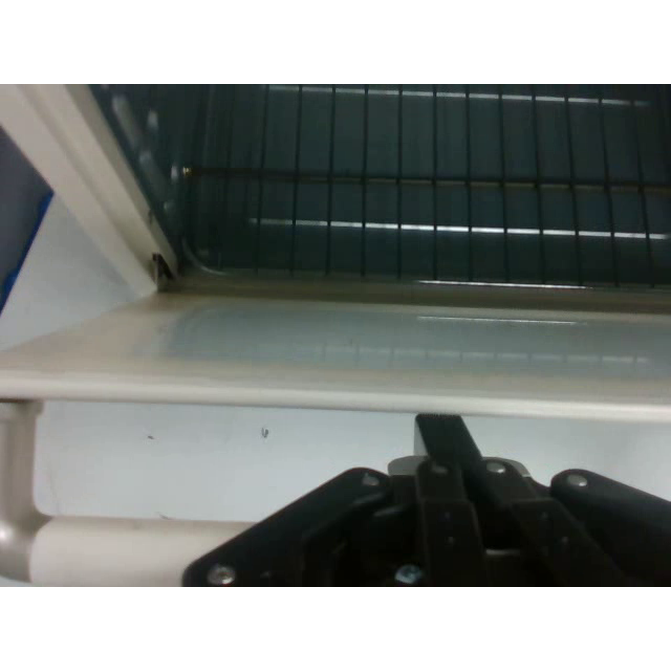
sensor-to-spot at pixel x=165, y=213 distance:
358 mm
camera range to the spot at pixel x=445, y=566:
98 mm
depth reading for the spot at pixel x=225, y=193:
428 mm
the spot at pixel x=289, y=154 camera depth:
450 mm
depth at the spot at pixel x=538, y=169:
454 mm
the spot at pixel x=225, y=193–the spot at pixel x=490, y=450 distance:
244 mm
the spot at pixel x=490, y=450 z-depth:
411 mm
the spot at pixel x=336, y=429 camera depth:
418 mm
